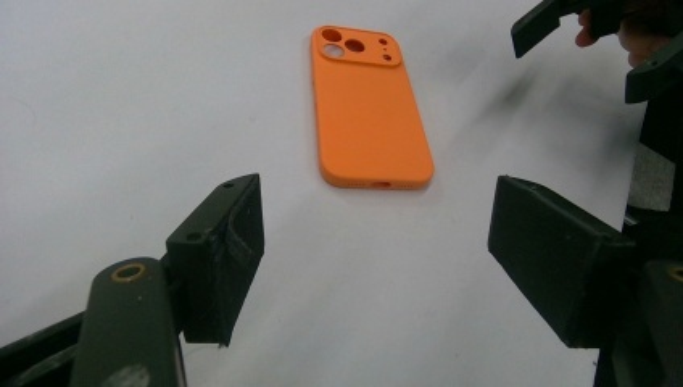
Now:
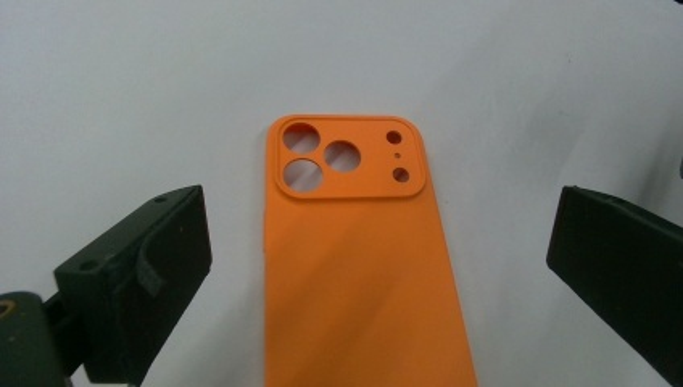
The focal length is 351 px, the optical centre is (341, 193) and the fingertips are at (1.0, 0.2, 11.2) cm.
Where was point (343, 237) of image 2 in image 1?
[357, 79]
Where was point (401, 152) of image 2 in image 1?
[387, 48]
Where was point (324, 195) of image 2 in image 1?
[346, 59]
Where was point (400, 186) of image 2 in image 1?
[387, 61]
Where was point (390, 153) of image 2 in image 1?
[381, 48]
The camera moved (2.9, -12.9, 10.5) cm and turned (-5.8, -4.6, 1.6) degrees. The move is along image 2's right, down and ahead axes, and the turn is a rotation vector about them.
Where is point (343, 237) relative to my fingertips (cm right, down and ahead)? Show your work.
In image 1: (357, 79)
Lens distortion: small
Without the rotation = (357, 79) rotated by (5.8, 4.6, -1.6) degrees = (383, 36)
Parallax in y = 36 - 237 = -201 px
Pixels from centre = 36 - 193 = -157 px
Depth = (focal length · move down - pixels from centre · move ahead) / parallax = (351 · (-12.9) - (-157) · 10.5) / (-201) = (-4527.9 - (-1648.5)) / (-201) = -2879.4 / (-201) = 14.3 cm
Right of the camera = (x - centre x) · depth / focal length = (343 - 341) · 14.3 / 351 = 0.1 cm
Down from the camera = (y - centre y) · depth / focal length = (237 - 193) · 14.3 / 351 = 1.8 cm
From the fingertips = (right, down, depth) - fingertips = (0.1, 1.8, 14.3) - (1.0, 0.2, 11.2) = (-0.9, 1.6, 3.1) cm
Between the fingers? no
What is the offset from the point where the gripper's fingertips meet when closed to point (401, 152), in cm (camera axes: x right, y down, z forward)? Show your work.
In image 1: (387, 48)
Lens distortion: small
Without the rotation = (387, 48) rotated by (5.8, 4.6, -1.6) degrees = (414, 0)
Parallax in y = 0 - 152 = -152 px
Pixels from centre = 0 - 193 = -193 px
Depth = (focal length · move down - pixels from centre · move ahead) / parallax = (351 · (-12.9) - (-193) · 10.5) / (-152) = (-4527.9 - (-2026.5)) / (-152) = -2501.4 / (-152) = 16.5 cm
Right of the camera = (x - centre x) · depth / focal length = (401 - 341) · 16.5 / 351 = 2.8 cm
Down from the camera = (y - centre y) · depth / focal length = (152 - 193) · 16.5 / 351 = -1.9 cm
From the fingertips = (right, down, depth) - fingertips = (2.8, -1.9, 16.5) - (1.0, 0.2, 11.2) = (1.8, -2.1, 5.3) cm
Between the fingers? no
